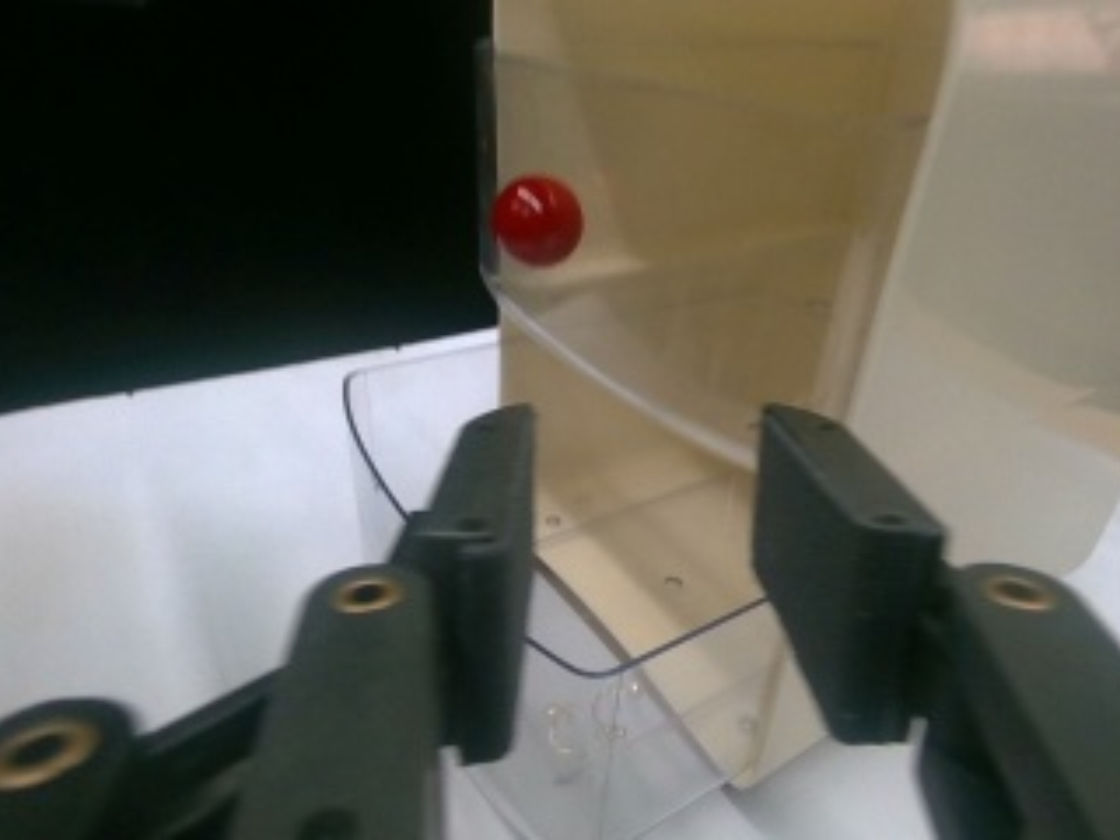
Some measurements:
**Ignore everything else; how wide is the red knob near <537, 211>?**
1.7 centimeters

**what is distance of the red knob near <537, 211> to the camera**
13.9 centimeters

